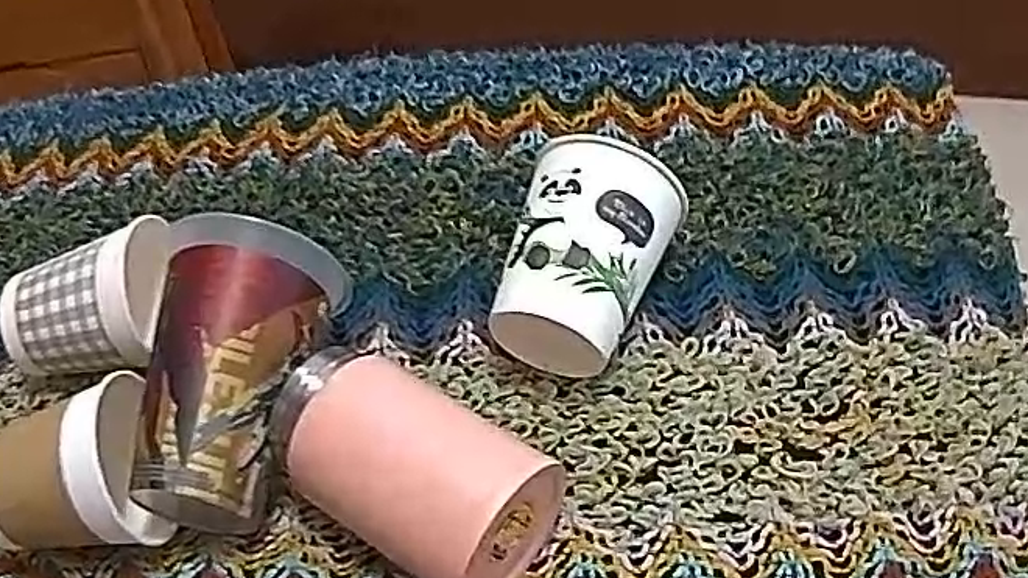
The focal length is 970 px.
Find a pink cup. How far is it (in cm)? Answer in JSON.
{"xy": [379, 447], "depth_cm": 33.2}
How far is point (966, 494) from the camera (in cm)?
38.2
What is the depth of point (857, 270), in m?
0.45
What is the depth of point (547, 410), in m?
0.41
